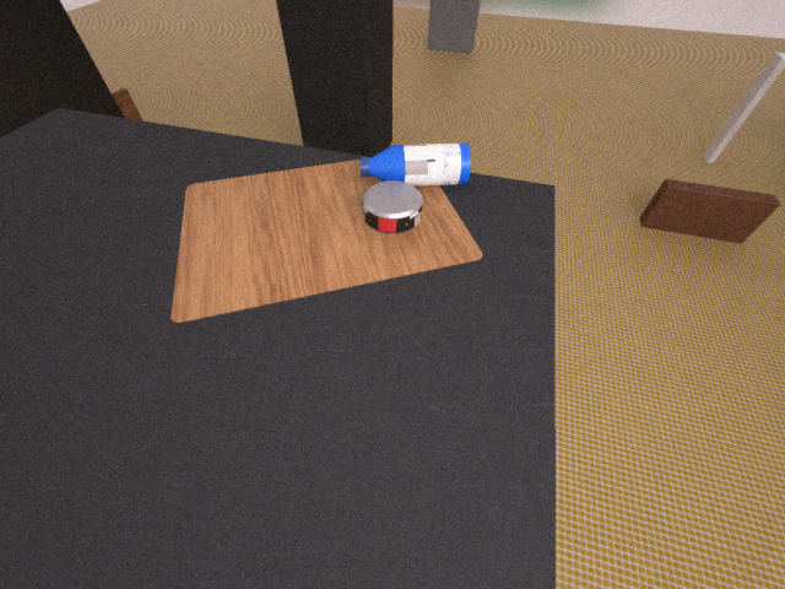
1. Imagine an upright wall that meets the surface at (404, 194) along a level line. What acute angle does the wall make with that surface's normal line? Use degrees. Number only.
0
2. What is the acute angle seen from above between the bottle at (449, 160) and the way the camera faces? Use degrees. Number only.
86
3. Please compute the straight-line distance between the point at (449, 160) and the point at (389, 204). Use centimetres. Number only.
12.4
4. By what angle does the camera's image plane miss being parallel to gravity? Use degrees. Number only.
50
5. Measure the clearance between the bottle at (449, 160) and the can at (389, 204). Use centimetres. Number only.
1.2
